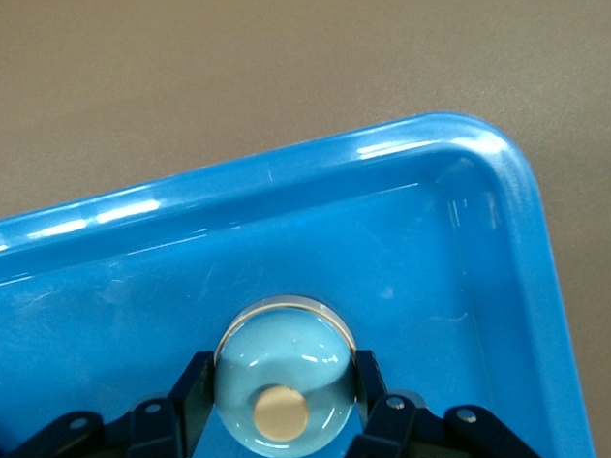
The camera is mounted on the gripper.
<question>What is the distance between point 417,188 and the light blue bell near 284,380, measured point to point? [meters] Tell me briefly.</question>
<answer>About 0.099 m, straight-line.</answer>
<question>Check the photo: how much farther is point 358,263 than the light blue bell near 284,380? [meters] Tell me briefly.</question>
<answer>About 0.037 m further away.</answer>
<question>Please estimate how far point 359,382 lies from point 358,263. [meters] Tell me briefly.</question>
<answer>Approximately 0.054 m.</answer>
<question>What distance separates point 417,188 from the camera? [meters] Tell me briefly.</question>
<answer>Depth: 0.168 m.</answer>
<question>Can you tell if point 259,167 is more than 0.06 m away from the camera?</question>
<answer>yes</answer>
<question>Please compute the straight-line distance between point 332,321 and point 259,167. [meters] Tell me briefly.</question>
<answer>Close to 0.070 m.</answer>
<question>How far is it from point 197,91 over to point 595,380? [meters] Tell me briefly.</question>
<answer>Around 0.229 m.</answer>
